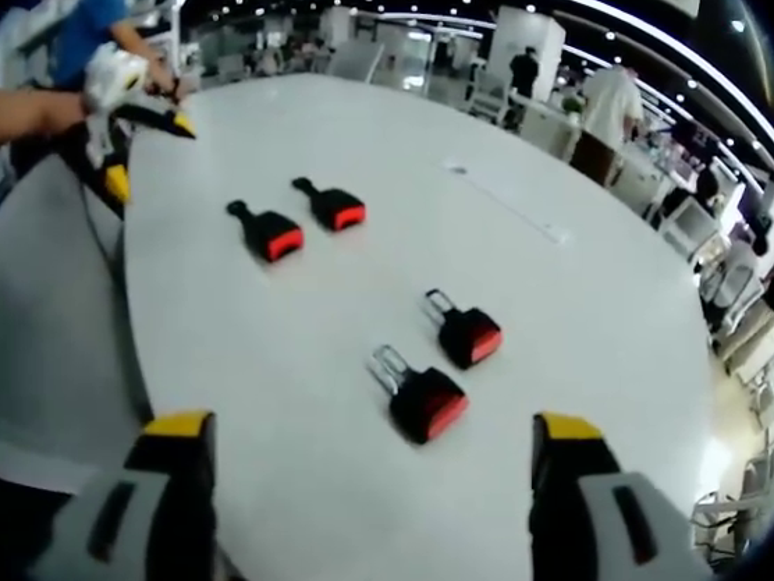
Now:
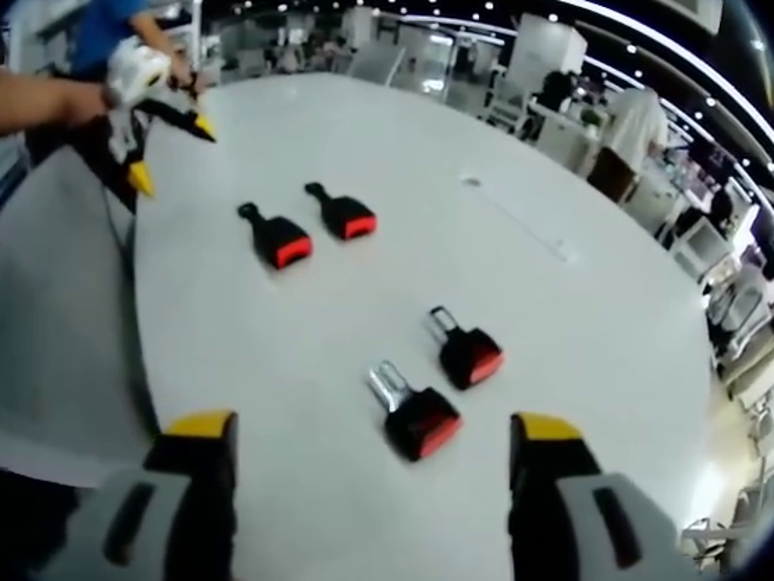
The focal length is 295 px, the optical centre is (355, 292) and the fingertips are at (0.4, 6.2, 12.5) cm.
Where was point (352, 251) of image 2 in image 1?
[344, 241]
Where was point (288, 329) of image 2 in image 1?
[284, 320]
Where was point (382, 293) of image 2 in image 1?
[376, 279]
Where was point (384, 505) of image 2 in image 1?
[394, 491]
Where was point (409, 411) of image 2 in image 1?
[413, 393]
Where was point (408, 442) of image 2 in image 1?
[414, 425]
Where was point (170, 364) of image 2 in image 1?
[164, 363]
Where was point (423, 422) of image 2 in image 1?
[429, 404]
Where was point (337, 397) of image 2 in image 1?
[337, 385]
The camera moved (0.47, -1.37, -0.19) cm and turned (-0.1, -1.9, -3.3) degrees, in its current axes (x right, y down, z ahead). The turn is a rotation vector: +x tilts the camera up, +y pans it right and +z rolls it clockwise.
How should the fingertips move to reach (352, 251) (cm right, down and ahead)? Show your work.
Same point in image 1: (344, 241)
Lens distortion: small
Without the rotation = (344, 241) rotated by (0.1, 1.9, 3.3) degrees = (357, 240)
Shift in y = 240 - 251 = -11 px
Pixels from centre = 240 - 292 = -52 px
Depth = (focal length · move down - pixels from centre · move ahead) / shift = (295 · (-1.37) - (-52) · (-0.19)) / (-11) = (-404.15 - 9.88) / (-11) = -414.03 / (-11) = 37.6 cm
Right of the camera = (x - centre x) · depth / focal length = (352 - 355) · 37.6 / 295 = -0.4 cm
Down from the camera = (y - centre y) · depth / focal length = (251 - 292) · 37.6 / 295 = -5.2 cm
Offset = (right, down, depth) - fingertips = (-0.4, -5.2, 37.6) - (0.4, 6.2, 12.5) = (-0.8, -11.4, 25.1) cm
Would closing now pinch that exact spot? no
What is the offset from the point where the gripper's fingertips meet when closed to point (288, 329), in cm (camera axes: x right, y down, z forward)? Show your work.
Same point in image 1: (284, 320)
Lens distortion: small
Without the rotation = (284, 320) rotated by (0.1, 1.9, 3.3) degrees = (293, 315)
Shift in y = 315 - 329 = -14 px
Pixels from centre = 315 - 292 = 23 px
Depth = (focal length · move down - pixels from centre · move ahead) / shift = (295 · (-1.37) - 23 · (-0.19)) / (-14) = (-404.15 - (-4.37)) / (-14) = -399.78 / (-14) = 28.6 cm
Right of the camera ≈ -6.6 cm
Down from the camera ≈ 3.7 cm
Offset = (right, down, depth) - fingertips = (-6.6, 3.7, 28.6) - (0.4, 6.2, 12.5) = (-7.0, -2.5, 16.1) cm
Would closing now pinch that exact spot? no
